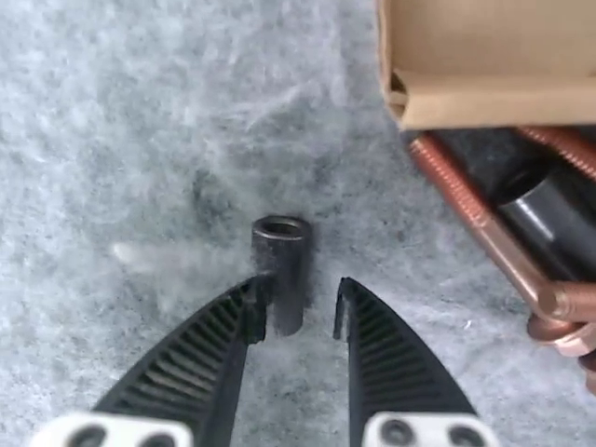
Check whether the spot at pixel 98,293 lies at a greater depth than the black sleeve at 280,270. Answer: yes
